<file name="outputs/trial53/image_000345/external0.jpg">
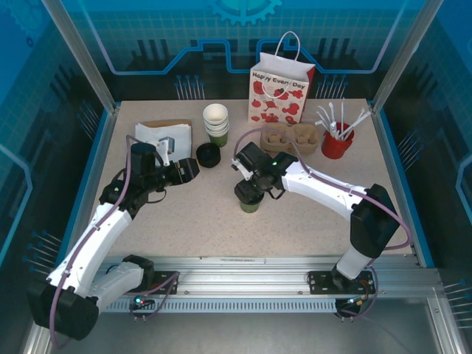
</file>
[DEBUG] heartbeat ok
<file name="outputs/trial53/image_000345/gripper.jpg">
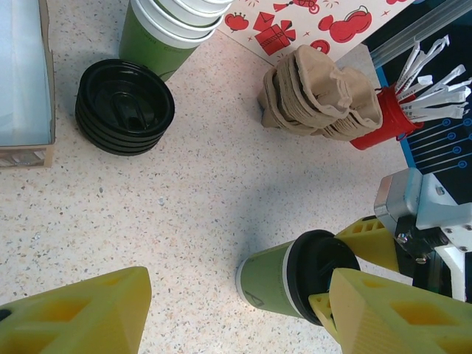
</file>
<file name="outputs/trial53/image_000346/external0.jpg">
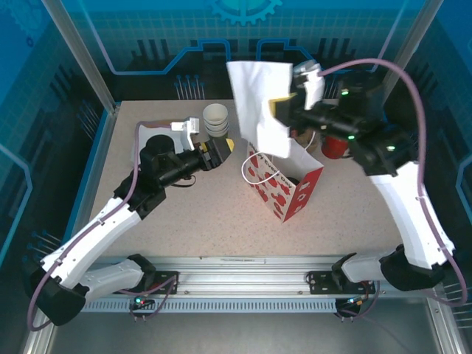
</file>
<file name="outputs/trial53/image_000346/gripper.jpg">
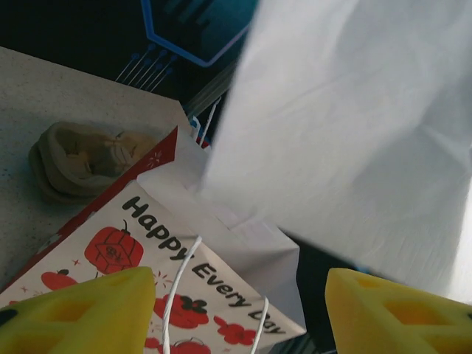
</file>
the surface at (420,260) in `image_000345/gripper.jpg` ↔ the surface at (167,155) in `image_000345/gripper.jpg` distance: 27.0 cm
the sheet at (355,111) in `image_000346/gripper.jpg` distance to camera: 12.0 cm
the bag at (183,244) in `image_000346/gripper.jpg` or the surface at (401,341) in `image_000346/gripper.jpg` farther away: The bag at (183,244) in `image_000346/gripper.jpg`
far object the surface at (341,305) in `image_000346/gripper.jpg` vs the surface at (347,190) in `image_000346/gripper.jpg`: The surface at (347,190) in `image_000346/gripper.jpg`
